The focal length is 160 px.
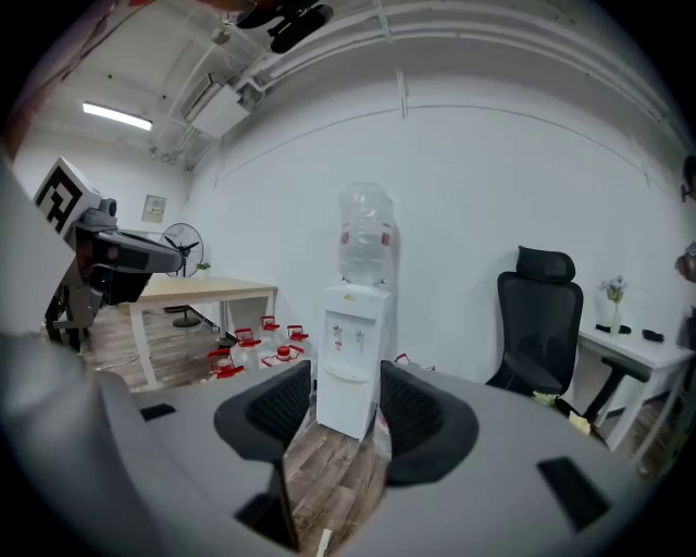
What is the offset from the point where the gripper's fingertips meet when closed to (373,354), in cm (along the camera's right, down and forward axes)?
(11.5, 25.4, 55.7)

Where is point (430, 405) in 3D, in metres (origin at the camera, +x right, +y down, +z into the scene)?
(0.039, 0.059, 0.063)

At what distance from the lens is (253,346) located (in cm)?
75.1

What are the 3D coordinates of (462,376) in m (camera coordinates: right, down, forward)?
(0.625, 0.518, 0.718)

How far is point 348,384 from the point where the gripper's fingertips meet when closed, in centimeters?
72.5

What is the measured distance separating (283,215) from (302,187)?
0.879 ft

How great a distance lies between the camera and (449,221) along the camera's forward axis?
74.9 cm

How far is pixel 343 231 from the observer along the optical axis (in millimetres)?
757

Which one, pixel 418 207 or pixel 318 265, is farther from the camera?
pixel 318 265

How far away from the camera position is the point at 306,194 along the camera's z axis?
1.108 metres

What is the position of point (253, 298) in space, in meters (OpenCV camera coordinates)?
(-0.853, 0.149, 1.366)

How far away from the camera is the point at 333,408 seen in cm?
73.4

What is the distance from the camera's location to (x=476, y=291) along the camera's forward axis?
27.68 inches

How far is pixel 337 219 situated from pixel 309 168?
1.765 ft

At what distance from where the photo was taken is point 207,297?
76.2 centimetres

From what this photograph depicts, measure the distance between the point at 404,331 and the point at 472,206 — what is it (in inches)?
30.20

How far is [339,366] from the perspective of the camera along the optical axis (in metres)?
0.731

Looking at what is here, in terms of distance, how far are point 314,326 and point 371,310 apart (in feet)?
1.904

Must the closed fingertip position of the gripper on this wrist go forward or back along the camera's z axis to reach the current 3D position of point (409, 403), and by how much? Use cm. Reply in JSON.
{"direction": "back", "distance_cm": 3.0}

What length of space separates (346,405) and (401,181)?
4.082ft

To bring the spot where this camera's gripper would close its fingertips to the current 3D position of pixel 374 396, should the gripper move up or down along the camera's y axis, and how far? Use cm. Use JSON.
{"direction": "down", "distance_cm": 49.1}

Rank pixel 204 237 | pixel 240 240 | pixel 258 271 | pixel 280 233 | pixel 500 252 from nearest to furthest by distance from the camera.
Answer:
pixel 500 252 → pixel 280 233 → pixel 258 271 → pixel 240 240 → pixel 204 237

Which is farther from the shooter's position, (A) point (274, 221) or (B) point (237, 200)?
(B) point (237, 200)

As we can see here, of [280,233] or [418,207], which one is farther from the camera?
[280,233]

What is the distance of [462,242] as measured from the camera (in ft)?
2.384

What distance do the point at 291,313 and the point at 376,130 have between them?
144.9 centimetres

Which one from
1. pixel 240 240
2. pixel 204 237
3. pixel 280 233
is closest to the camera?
pixel 280 233
